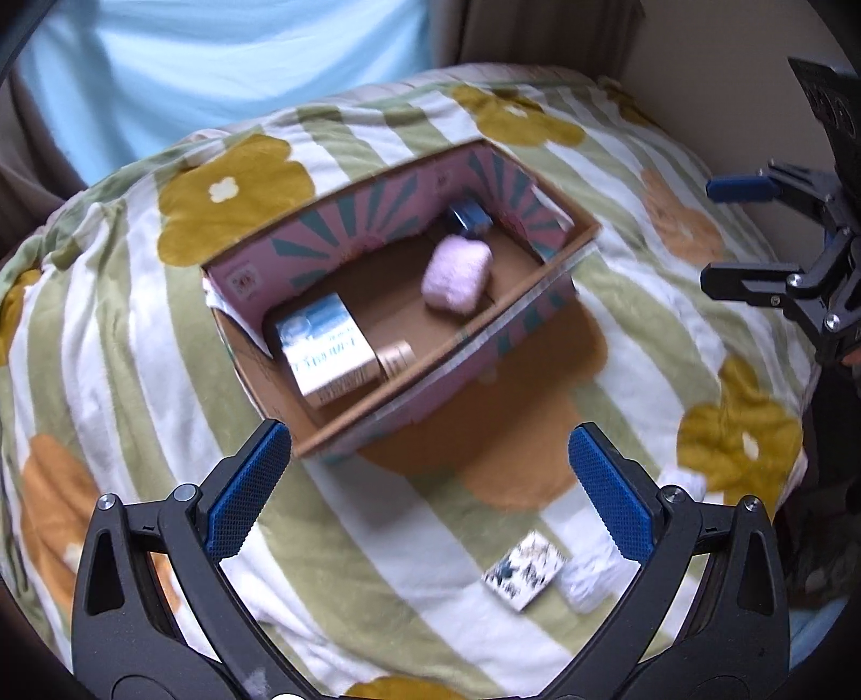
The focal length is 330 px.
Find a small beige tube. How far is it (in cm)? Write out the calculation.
Pixel: (397, 359)
Edges: (380, 365), (413, 352)
Apparent size = √((413 - 380)² + (365 - 352)²) = 35 px
Physical size ≈ 3.3 cm
Depth = focal length · physical size / apparent size = 330 · 3.3 / 35 = 31.1 cm
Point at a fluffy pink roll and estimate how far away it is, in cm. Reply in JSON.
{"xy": [458, 275], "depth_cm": 33.3}
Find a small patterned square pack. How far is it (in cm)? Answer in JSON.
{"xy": [525, 576], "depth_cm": 22.4}
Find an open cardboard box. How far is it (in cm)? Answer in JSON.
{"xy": [544, 280], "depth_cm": 25.3}
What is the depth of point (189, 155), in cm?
41.7
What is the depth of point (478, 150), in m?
0.334
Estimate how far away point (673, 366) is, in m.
0.322
